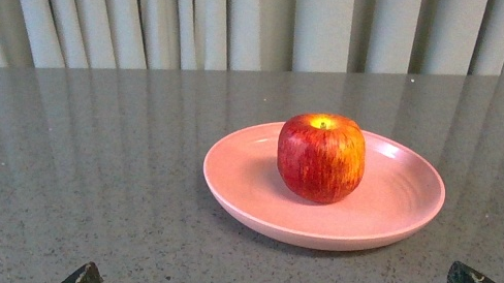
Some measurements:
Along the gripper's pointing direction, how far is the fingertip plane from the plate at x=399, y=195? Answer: around 222 mm
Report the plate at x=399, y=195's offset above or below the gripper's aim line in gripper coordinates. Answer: 117 mm down
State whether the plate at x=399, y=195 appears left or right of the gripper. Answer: right
